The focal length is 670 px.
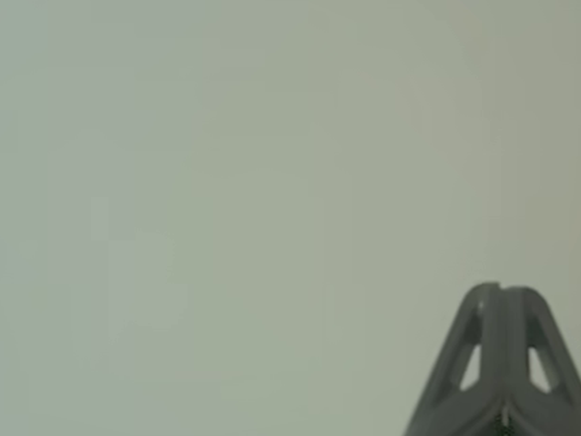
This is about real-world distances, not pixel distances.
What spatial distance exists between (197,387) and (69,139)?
0.988 ft

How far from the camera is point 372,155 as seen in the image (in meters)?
0.642

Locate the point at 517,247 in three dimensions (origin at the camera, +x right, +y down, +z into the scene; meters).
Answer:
(0.234, 0.031, 0.663)

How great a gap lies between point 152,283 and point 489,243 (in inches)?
13.60

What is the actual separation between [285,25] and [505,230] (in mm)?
287

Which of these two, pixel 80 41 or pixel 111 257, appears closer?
pixel 80 41

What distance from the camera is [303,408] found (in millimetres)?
794

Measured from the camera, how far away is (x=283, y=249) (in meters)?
0.701

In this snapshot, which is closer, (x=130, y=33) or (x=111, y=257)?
(x=130, y=33)

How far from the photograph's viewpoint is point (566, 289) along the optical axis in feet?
2.223

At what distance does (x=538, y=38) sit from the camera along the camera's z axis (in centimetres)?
56.7

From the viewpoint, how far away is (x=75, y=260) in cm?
73.0

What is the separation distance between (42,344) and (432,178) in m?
0.447

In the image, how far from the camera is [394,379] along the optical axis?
0.761 meters

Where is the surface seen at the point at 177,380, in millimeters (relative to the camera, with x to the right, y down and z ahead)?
(-120, 182, 791)

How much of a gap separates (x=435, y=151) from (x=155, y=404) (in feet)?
1.424

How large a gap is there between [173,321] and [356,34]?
0.359 meters

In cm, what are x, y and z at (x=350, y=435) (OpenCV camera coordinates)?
(7.2, 26.5, 80.7)

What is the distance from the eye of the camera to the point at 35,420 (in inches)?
32.95

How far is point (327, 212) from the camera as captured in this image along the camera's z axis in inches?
26.62
